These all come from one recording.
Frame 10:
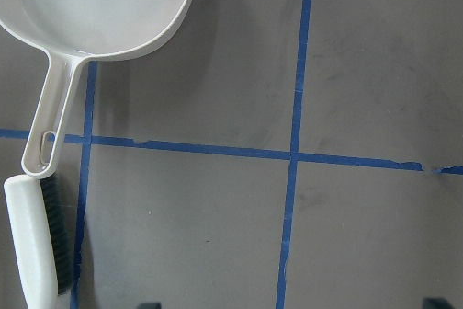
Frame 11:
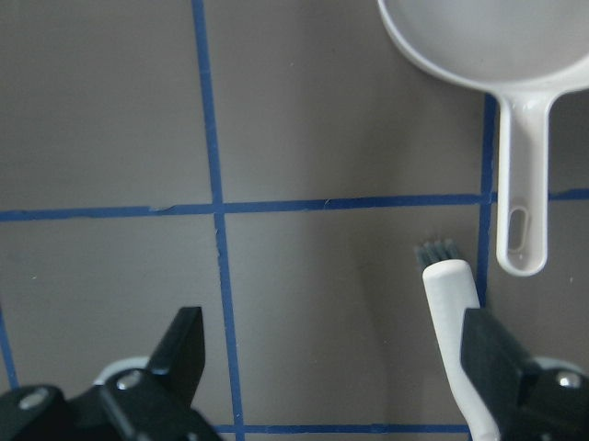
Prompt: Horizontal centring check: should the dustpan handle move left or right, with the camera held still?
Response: Left

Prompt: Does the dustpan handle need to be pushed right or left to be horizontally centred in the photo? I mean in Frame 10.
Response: Right

